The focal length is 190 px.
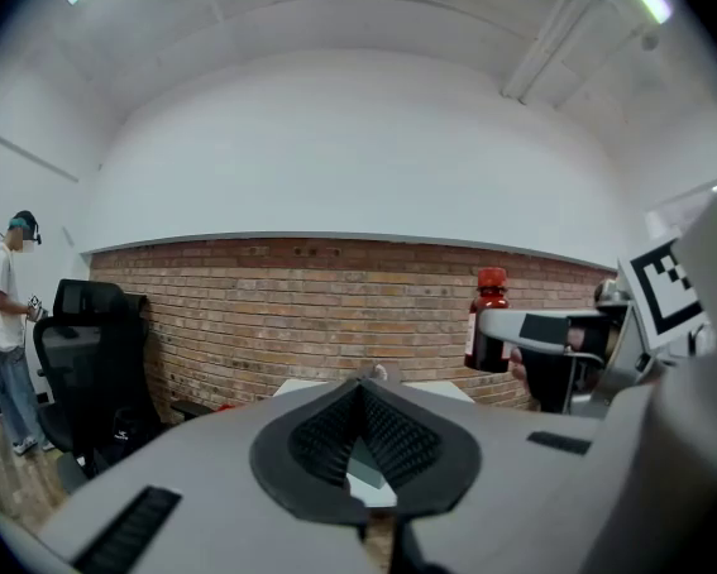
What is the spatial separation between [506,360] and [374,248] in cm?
81.5

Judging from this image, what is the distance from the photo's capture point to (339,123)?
81.2cm

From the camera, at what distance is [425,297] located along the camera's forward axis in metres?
0.90

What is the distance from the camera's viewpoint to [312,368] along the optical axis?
0.86 m

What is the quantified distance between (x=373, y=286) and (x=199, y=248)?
1011 millimetres

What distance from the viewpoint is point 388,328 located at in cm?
88.6

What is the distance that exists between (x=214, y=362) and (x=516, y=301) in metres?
1.72

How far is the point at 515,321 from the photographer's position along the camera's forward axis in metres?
0.13

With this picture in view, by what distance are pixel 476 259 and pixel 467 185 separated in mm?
388

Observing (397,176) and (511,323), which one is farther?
(397,176)

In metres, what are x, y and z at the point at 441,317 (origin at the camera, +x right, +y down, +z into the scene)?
(0.413, 0.154, 0.896)

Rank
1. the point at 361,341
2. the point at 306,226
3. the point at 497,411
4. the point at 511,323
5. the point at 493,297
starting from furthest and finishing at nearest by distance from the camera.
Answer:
the point at 361,341 > the point at 306,226 > the point at 493,297 > the point at 511,323 > the point at 497,411

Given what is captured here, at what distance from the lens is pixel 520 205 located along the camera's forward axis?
79.6 cm

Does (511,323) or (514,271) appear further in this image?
(514,271)

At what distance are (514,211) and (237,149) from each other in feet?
4.95

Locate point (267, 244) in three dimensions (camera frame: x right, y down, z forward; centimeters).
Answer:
(-46.4, -21.6, 90.6)

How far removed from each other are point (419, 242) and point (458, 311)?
0.41m

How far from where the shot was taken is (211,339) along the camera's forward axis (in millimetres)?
860

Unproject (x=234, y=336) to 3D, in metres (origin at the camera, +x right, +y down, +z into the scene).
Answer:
(-0.636, 0.258, 0.865)

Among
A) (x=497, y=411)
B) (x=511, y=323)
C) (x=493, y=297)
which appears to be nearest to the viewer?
(x=497, y=411)

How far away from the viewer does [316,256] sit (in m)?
0.91

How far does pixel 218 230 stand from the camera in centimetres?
76.4
